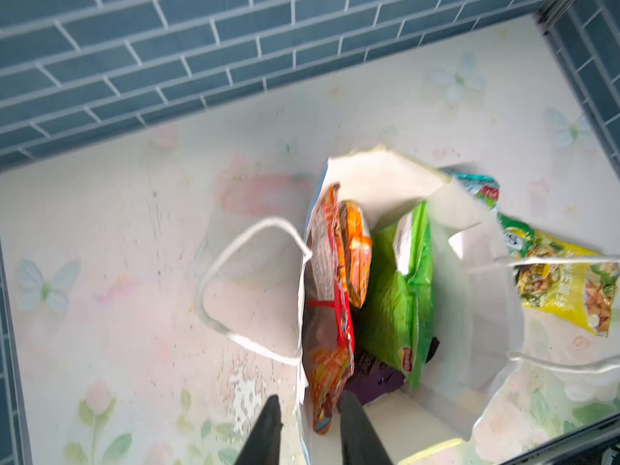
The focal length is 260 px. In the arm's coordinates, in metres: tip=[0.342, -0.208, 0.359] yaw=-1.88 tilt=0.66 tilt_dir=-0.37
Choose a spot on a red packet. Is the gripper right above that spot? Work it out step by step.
Red packet: at (329, 261)
Going straight down, the gripper lands at: (300, 323)
Error right in the picture: about 0.025 m
Error up in the picture: about 0.067 m
Picture right, in the arm's axes = (cos(yaw), sin(yaw)) = (cos(-1.88), sin(-1.88)) = (-0.304, -0.953)
Picture up, in the arm's axes = (-sin(yaw), cos(yaw)) = (0.953, -0.304)
Move = error right * picture right + error up * picture up = 0.025 * (-0.304, -0.953) + 0.067 * (0.953, -0.304) = (0.056, -0.044) m
New position = tip + move = (0.342, -0.208) + (0.056, -0.044) = (0.398, -0.252) m
Distance to move = sqrt(0.056^2 + (-0.044)^2) = 0.071 m
Lined up (within 0.02 m)? 0.071 >= 0.02, so no
